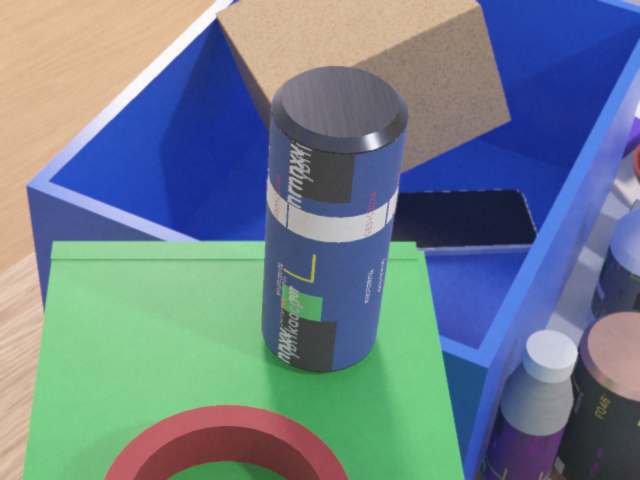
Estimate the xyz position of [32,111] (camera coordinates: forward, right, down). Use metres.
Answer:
(2.055, -0.491, -0.220)

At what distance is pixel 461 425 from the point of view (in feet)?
2.259

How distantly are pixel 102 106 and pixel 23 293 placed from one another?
121.9cm

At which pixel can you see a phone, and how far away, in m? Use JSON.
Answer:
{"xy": [464, 222], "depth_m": 0.968}

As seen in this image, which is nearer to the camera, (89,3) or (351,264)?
(351,264)

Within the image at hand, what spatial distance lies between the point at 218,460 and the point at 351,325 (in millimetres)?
80

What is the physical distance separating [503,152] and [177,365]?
1.890 feet

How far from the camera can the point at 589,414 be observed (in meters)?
0.751

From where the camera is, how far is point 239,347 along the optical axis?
544 millimetres

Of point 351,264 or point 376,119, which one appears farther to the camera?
point 351,264

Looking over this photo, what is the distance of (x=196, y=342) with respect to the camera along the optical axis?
1.786 feet

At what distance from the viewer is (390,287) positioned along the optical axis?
0.577m

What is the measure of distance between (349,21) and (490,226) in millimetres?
239

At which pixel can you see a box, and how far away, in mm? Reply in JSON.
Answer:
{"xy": [385, 45], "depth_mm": 774}

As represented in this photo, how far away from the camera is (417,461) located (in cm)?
50.5

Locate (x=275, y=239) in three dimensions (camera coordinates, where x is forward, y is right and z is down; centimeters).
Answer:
(49.1, -1.8, 0.0)

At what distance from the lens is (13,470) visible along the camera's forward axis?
2.576ft

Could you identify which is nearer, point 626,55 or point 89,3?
point 626,55

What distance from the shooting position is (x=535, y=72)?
99.0 centimetres
